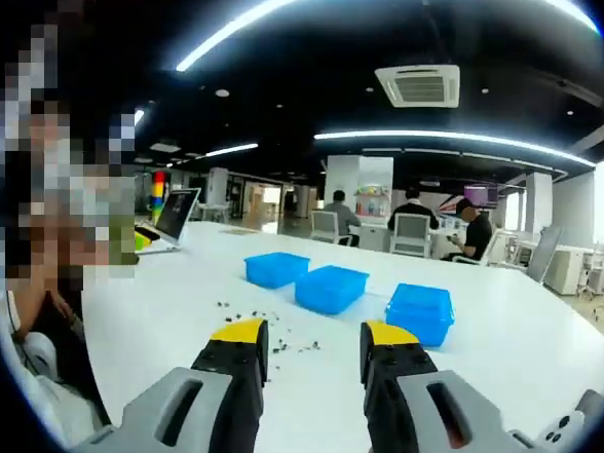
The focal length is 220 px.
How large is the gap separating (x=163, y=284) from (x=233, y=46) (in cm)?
249.4

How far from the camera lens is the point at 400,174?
4795 mm

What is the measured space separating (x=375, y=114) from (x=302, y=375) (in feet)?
11.54

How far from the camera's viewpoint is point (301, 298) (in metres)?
0.45

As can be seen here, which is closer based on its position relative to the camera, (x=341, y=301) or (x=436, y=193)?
(x=341, y=301)

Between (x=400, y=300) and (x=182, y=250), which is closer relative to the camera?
(x=400, y=300)

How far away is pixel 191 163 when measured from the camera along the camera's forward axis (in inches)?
189.37

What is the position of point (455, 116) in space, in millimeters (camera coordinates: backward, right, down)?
(-2297, 2233, -1607)

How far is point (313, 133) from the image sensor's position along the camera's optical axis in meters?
4.06

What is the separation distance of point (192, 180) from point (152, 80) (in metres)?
2.93

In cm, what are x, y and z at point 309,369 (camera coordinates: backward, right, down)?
(-24.3, 0.8, 18.9)

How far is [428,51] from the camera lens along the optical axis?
1.32m

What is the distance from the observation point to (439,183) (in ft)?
14.33

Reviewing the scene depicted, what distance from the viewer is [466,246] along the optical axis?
1728mm

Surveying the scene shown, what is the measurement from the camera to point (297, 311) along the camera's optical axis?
41.3 centimetres

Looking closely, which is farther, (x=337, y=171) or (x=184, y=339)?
(x=337, y=171)

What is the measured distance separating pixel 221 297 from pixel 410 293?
0.42 meters
